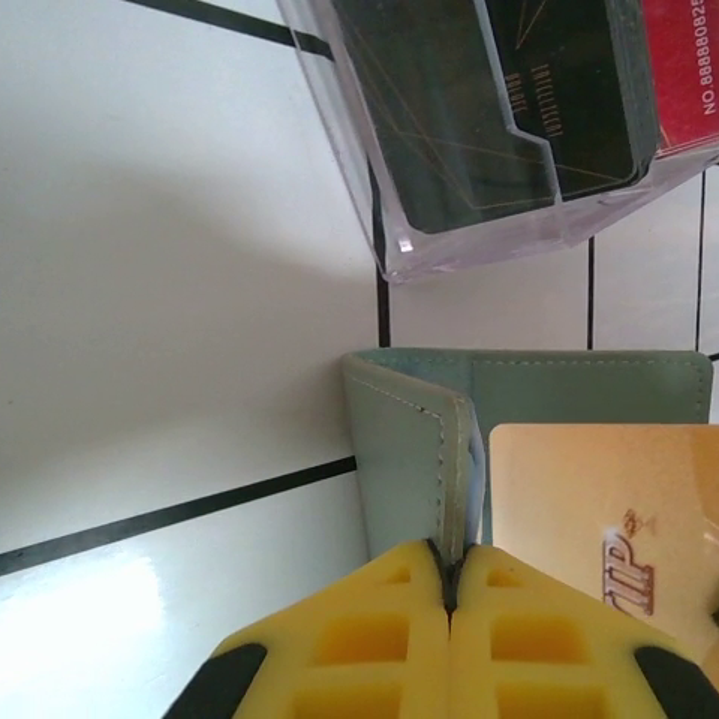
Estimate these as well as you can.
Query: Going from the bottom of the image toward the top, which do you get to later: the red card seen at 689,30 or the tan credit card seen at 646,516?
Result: the red card
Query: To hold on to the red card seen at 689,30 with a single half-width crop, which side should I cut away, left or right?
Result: left
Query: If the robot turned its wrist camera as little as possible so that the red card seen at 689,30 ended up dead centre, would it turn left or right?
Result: right
